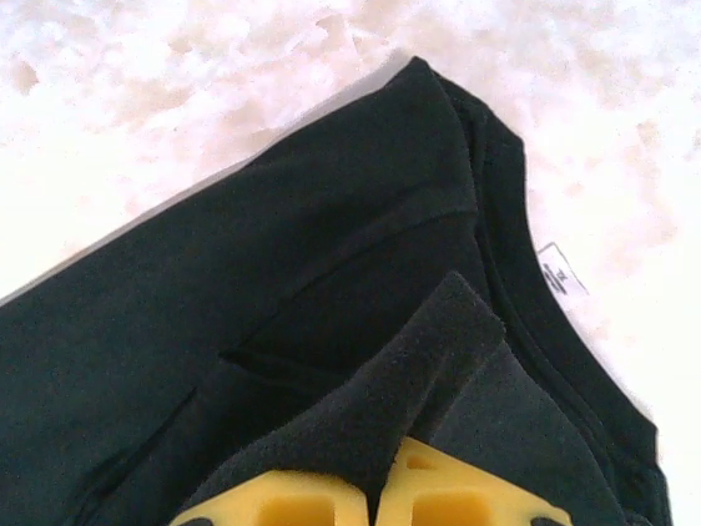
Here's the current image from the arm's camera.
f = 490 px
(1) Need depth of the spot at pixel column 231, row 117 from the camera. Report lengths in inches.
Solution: Roughly 9.8 inches from the viewpoint.
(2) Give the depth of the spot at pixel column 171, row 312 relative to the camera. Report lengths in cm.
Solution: Depth: 21.3 centimeters.
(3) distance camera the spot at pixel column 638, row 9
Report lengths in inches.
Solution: 10.3 inches or so.
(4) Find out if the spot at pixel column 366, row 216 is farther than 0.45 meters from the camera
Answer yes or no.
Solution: No.
